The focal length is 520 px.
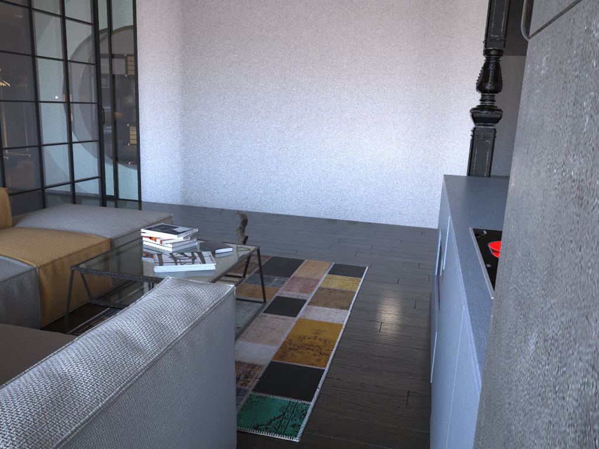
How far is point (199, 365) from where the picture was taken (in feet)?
4.79

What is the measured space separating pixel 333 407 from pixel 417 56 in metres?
4.21

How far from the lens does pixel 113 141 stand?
6439 mm

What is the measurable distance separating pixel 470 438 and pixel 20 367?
1.43 meters

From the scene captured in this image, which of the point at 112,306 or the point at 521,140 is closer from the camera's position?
the point at 521,140

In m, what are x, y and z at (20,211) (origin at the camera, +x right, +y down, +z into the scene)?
(-2.36, -0.13, 4.39)

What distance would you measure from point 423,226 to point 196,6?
355 cm

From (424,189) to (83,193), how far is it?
11.7ft

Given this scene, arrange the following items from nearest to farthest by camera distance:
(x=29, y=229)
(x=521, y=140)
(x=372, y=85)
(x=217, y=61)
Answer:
(x=521, y=140) < (x=29, y=229) < (x=372, y=85) < (x=217, y=61)

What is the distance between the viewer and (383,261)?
441cm

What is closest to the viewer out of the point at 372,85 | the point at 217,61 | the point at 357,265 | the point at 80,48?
the point at 357,265

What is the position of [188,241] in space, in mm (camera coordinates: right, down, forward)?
(-657, 79, 3076)

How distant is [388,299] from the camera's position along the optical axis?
3.53m

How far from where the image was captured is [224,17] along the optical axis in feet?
19.0

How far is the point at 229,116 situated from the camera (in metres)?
6.02

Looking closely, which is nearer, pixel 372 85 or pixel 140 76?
pixel 372 85

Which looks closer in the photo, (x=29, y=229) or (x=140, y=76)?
(x=29, y=229)

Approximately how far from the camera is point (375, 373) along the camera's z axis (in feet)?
8.27

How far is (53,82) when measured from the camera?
182 inches

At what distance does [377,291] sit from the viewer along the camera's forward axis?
12.0 feet

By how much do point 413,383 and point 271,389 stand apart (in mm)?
677

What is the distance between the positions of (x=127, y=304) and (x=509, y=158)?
9.88 metres

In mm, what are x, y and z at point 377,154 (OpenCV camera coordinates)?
(853, -813, 5708)
